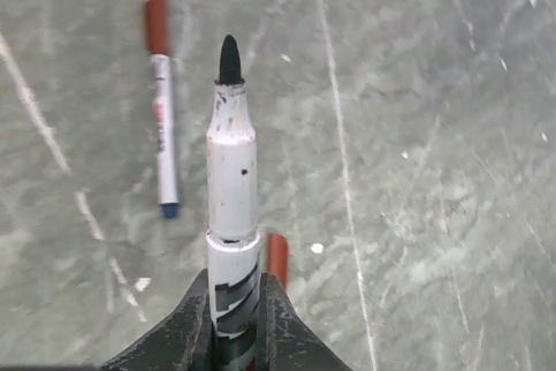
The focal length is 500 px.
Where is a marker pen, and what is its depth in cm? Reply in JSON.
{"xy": [231, 235], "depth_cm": 9.6}
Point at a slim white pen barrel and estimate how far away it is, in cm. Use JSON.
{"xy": [160, 60], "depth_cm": 30.4}
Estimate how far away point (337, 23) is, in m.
0.36
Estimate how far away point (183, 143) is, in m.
0.31
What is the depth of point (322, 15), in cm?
35.4
